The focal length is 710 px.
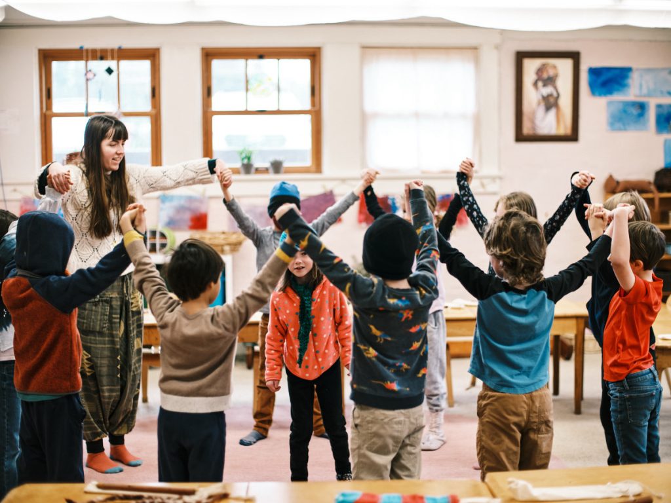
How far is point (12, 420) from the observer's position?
7.92 ft

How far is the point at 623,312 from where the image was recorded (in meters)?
2.46

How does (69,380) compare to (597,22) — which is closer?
(69,380)

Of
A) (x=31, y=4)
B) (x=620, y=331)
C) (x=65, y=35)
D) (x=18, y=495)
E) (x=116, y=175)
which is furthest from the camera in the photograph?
(x=65, y=35)

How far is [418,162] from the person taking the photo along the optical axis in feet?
19.7

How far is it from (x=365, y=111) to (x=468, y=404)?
2.67 m

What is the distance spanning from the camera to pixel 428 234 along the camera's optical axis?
217cm

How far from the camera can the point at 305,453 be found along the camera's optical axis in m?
2.73

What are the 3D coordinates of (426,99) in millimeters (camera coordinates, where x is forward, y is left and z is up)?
(5957, -762, 1279)

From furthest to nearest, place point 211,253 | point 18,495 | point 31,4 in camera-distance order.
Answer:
point 31,4
point 211,253
point 18,495

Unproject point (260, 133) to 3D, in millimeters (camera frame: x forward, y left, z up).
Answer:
(6023, 637, 1004)

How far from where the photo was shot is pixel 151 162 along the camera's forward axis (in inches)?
233

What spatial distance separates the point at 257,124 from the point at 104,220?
329 centimetres

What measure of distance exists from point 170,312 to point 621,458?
1.65 m

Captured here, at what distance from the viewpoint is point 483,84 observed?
5.92m

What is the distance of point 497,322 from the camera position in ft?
7.19

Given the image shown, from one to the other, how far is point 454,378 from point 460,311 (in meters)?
1.13

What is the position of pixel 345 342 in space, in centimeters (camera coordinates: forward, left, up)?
(276, -4, -35)

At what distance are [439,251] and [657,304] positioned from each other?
82 cm

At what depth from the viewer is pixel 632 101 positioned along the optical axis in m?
6.06

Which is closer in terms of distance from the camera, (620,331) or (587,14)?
(620,331)

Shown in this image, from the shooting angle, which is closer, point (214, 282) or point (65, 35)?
point (214, 282)

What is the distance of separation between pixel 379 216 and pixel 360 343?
402mm
